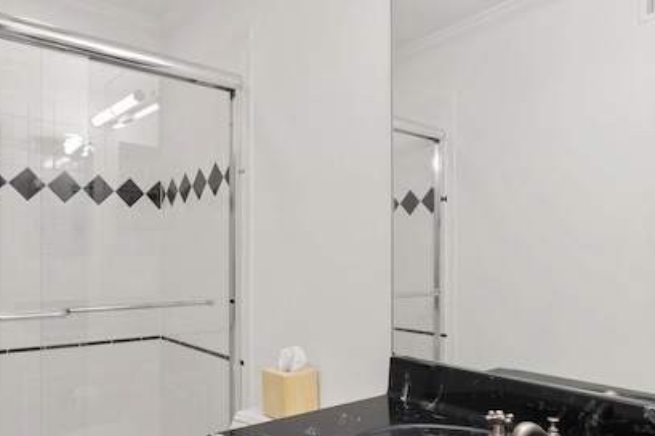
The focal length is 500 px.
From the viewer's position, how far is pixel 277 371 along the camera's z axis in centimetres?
162

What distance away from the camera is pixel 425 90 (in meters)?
1.36

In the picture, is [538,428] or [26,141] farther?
[26,141]

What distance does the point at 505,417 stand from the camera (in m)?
1.01

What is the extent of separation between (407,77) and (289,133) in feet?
1.83

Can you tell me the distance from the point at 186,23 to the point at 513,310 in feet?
7.20

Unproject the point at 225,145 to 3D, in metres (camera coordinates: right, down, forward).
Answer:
(-0.44, -0.30, 2.13)

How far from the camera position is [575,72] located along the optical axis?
107 cm

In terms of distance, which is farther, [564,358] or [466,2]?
[466,2]

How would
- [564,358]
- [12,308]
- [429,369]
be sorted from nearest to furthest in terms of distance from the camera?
[564,358] < [429,369] < [12,308]

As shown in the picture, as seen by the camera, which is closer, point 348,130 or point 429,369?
point 429,369

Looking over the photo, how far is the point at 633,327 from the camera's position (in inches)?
37.5

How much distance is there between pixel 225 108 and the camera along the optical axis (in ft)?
7.01

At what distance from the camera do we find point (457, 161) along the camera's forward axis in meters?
1.28

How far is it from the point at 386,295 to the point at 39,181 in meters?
1.58

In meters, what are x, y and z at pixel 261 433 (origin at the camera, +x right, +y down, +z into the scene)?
(-0.14, 0.45, 1.00)

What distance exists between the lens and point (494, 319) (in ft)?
3.87

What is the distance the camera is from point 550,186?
1095 millimetres

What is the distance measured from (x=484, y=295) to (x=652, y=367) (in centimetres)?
37

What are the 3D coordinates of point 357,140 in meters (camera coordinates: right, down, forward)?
(0.09, -0.23, 1.54)

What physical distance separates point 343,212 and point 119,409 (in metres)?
1.49

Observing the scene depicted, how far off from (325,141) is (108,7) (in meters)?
1.71

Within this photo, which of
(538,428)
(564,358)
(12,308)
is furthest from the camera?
(12,308)
